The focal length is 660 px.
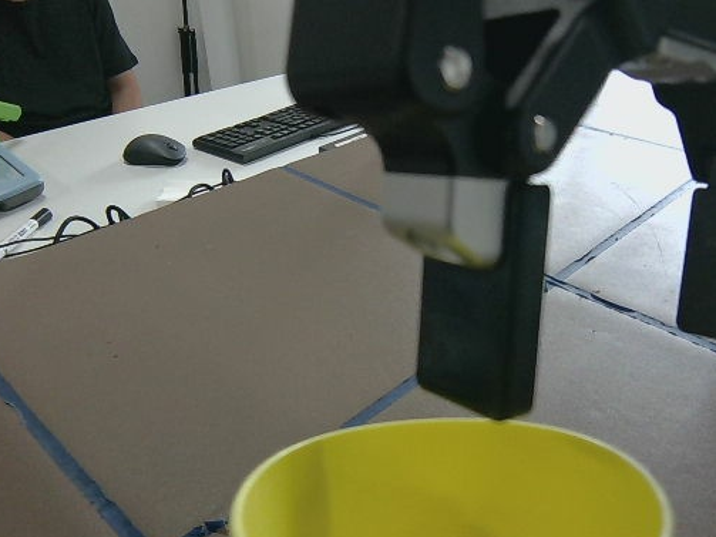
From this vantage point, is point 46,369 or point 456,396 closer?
point 456,396

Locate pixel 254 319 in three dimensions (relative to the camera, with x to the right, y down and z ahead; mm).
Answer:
(-86, 43, 558)

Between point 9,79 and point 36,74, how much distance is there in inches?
2.25

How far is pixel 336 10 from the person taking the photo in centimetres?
10.8

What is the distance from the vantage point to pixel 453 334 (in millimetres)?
136

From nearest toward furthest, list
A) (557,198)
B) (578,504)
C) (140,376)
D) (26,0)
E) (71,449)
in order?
(578,504) < (71,449) < (140,376) < (557,198) < (26,0)

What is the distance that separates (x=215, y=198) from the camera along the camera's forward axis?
0.773 meters

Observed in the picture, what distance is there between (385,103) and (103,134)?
1288 mm

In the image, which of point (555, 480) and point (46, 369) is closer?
point (555, 480)

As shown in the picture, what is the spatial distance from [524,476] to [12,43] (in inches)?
64.82

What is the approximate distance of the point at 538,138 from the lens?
4.28 inches

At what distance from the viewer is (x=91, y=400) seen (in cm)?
47.7

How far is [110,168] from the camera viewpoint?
1.120 meters

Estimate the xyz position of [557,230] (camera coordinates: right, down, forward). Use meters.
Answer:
(0.205, -0.040, 0.674)

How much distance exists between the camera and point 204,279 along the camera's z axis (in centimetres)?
61.6

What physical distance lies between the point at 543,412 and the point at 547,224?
34.9 centimetres

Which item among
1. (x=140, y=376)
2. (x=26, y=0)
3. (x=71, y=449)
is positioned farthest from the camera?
(x=26, y=0)

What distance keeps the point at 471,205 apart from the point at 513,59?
0.085ft

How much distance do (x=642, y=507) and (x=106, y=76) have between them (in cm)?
173.1

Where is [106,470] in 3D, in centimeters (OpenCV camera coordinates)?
(-15.7, 12.6, 41.9)

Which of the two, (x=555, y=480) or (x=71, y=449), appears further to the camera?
(x=71, y=449)

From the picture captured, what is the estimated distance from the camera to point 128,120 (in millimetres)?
1353

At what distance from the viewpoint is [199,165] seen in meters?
1.119
